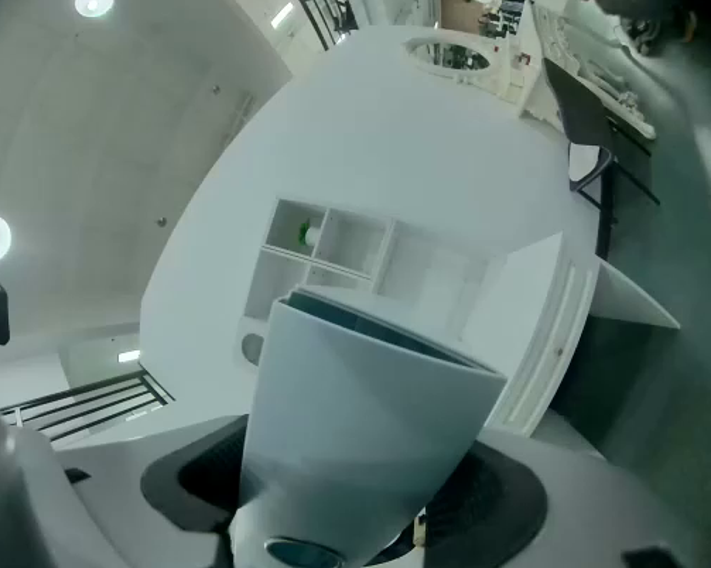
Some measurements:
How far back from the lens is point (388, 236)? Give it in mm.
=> ~925mm
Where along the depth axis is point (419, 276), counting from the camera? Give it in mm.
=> ~1114mm
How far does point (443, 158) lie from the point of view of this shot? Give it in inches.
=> ~39.5in
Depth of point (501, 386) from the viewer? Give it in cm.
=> ~5.9cm
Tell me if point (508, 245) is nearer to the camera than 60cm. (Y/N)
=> N
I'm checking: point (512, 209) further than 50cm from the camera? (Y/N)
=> Y
